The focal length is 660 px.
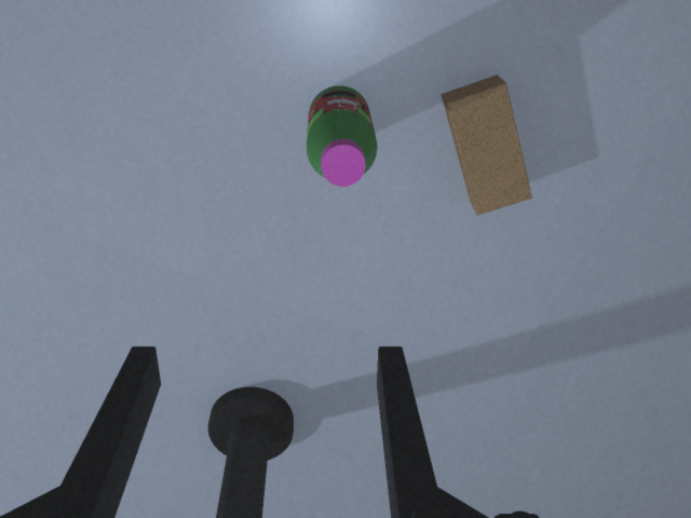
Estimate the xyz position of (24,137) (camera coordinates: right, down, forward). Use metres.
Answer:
(-0.274, -0.104, 0.557)

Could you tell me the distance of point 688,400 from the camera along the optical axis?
0.716 meters

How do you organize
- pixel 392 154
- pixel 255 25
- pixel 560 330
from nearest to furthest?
pixel 255 25, pixel 392 154, pixel 560 330

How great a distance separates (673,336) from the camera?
2.217 ft

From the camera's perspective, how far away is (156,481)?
74.9cm

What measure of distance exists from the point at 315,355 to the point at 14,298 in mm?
299

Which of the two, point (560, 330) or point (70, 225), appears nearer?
point (70, 225)

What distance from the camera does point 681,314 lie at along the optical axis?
0.664m

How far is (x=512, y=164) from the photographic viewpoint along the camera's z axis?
1.808ft

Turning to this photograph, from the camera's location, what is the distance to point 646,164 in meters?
0.589

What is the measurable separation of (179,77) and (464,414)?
44.8 cm

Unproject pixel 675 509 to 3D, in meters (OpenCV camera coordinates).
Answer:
(0.387, 0.295, 0.793)

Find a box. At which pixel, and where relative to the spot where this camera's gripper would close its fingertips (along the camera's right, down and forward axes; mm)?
(487, 144), offset (134, -119, 380)

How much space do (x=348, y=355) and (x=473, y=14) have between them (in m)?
0.341

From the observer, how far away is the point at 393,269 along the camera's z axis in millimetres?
629

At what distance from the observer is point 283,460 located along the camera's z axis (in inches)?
29.10

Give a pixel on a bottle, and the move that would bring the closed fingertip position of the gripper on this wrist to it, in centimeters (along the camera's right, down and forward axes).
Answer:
[340,136], offset (1.6, -11.1, 29.8)

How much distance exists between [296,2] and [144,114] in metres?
0.157

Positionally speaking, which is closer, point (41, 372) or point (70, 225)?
point (70, 225)
